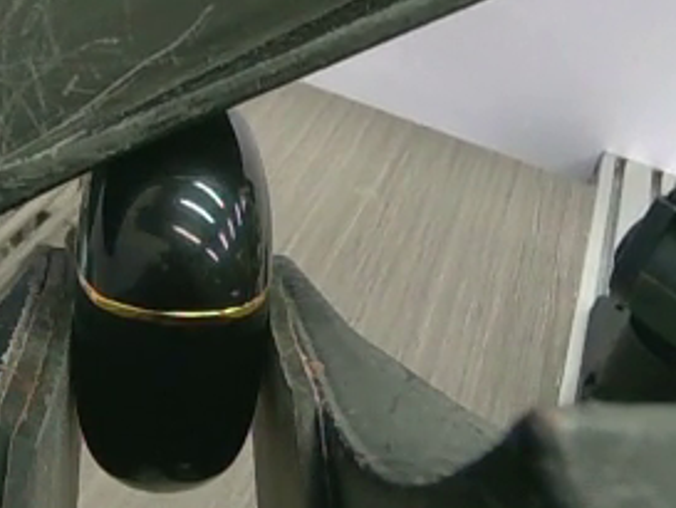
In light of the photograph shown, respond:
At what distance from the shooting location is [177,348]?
10.9 centimetres

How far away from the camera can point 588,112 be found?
81.7cm

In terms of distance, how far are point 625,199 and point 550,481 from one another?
0.781m

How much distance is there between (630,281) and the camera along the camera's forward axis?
521 mm

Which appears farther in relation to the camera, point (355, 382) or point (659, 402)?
point (659, 402)

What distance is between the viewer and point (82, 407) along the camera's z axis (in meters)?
0.117

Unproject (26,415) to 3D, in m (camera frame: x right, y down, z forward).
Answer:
(-0.028, 0.015, 0.086)

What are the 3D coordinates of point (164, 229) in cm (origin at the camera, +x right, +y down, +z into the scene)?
(-1.9, -0.3, 10.6)

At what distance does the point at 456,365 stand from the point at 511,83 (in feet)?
1.030

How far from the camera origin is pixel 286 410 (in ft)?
0.311

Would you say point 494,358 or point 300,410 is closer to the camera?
point 300,410

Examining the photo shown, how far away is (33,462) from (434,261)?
58.6 centimetres

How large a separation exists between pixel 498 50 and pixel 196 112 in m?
0.734

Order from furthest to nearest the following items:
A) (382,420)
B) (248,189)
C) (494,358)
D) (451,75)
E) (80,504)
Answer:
(451,75) > (494,358) > (80,504) > (248,189) > (382,420)

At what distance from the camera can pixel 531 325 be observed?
63.6cm

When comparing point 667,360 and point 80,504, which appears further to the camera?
point 667,360

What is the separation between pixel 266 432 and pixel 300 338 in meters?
0.017

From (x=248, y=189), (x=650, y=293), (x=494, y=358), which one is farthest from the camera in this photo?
(x=494, y=358)

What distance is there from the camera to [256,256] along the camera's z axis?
0.113 meters

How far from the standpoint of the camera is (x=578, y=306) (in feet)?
2.183

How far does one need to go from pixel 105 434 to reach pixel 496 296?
0.551m

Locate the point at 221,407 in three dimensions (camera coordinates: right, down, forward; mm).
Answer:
(-14, 18, 116)

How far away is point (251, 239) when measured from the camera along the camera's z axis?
0.112m
